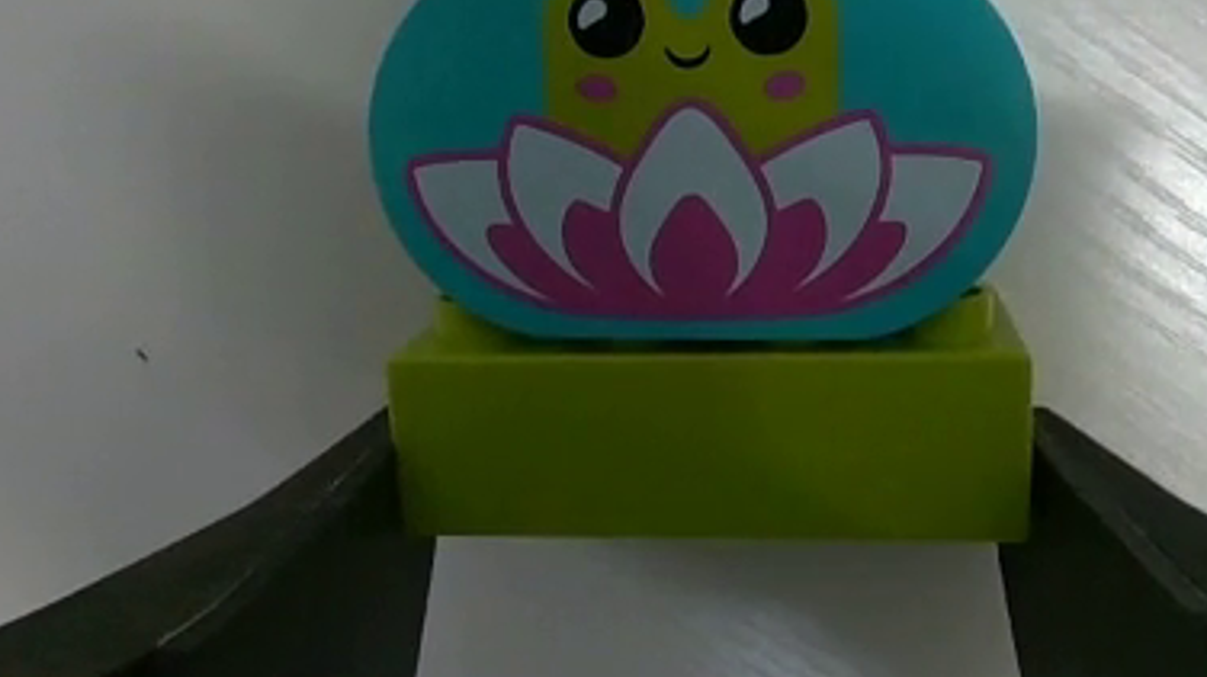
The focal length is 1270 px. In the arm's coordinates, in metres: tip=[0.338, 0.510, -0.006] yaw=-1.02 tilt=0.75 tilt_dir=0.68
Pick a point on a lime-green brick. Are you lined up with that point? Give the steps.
Lime-green brick: pixel (528, 437)
Spot straight below the gripper: (715, 436)
Error right in the picture: about -0.015 m
Error up in the picture: about 0.007 m
Picture right, in the arm's axes = (cos(yaw), sin(yaw)) = (cos(-1.02), sin(-1.02)) = (0.523, -0.852)
Picture up, in the arm's axes = (-sin(yaw), cos(yaw)) = (0.852, 0.523)
Move = error right * picture right + error up * picture up = -0.015 * (0.523, -0.852) + 0.007 * (0.852, 0.523) = (-0.002, 0.016) m
Target = tip + move = (0.338, 0.510) + (-0.002, 0.016) = (0.336, 0.526) m
Length of the move = sqrt((-0.002)^2 + 0.016^2) = 0.016 m
Lined up (within 0.02 m)? 0.016 < 0.02, so yes
